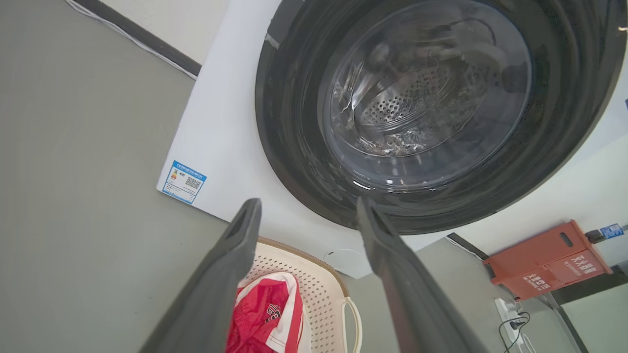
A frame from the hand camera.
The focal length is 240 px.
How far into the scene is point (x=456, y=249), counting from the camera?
Its depth is about 128.4 centimetres.
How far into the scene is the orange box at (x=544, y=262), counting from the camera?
Its depth is about 122.0 centimetres.
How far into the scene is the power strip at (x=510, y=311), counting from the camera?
Its depth is about 114.3 centimetres.
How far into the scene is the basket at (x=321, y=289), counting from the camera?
Its depth is about 54.1 centimetres.
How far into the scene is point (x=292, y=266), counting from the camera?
Its depth is about 52.2 centimetres.
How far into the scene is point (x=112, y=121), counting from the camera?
Its depth is about 58.9 centimetres.
